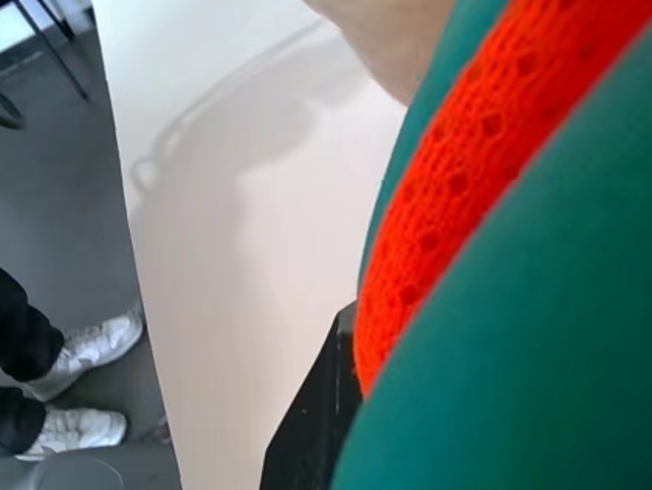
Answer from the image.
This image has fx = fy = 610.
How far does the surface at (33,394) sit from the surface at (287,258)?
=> 101.9cm.
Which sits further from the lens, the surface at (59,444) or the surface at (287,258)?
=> The surface at (59,444).
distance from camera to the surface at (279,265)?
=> 30.3cm.
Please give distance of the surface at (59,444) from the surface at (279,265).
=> 95.7cm.
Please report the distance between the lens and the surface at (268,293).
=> 29.4cm.
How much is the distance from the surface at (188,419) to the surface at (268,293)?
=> 6.7cm.
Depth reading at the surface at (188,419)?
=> 26.6cm.
